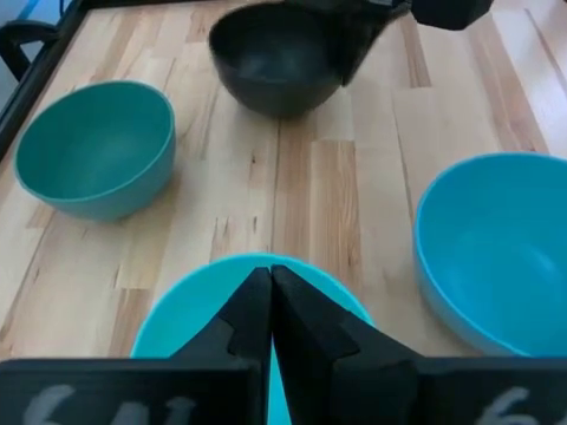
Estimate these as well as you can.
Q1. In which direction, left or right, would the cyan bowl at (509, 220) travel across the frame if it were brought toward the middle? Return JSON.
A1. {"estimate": "left"}

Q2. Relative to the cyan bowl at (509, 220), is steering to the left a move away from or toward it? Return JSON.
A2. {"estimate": "away from"}

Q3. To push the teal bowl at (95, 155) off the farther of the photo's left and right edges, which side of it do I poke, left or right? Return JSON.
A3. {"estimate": "left"}

